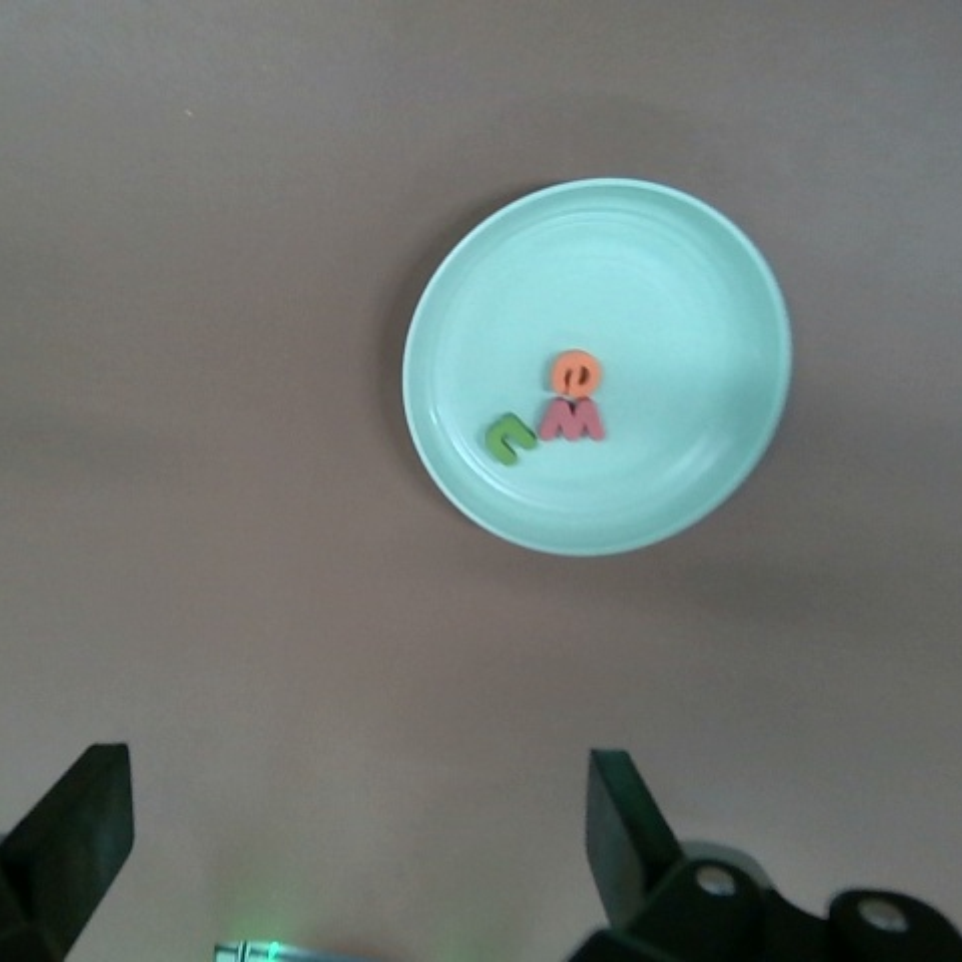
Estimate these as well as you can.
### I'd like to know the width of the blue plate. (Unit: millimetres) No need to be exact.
197 mm

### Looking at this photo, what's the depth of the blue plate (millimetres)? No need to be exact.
400 mm

